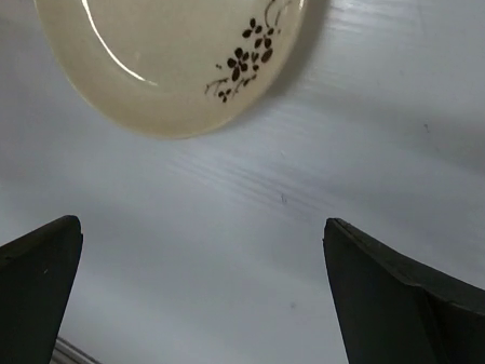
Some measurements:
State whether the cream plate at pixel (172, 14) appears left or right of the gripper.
left
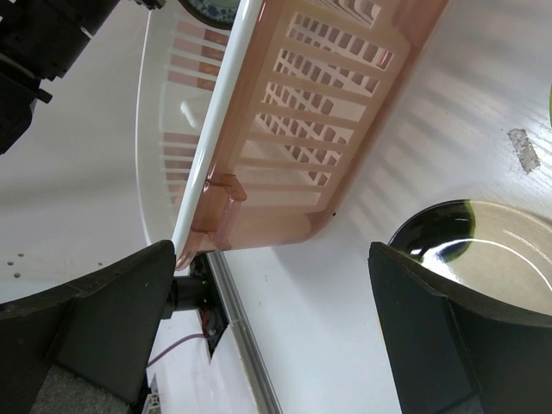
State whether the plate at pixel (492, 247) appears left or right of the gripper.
right
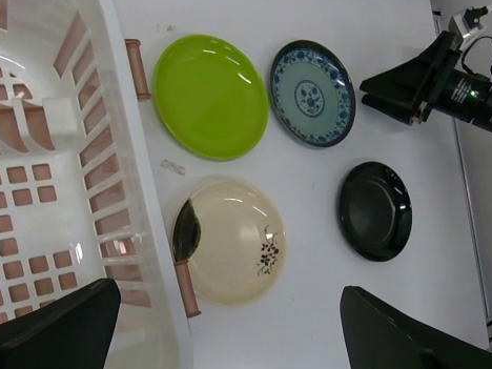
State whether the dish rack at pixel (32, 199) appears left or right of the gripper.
left
